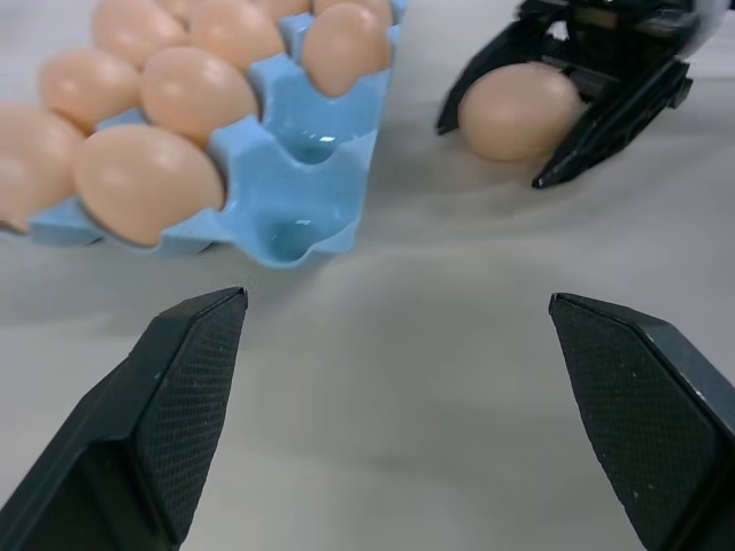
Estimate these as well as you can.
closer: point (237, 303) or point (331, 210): point (237, 303)
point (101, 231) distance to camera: 14.4cm
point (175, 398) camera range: 6.5cm
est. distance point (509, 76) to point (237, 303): 15.3cm
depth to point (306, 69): 20.0cm
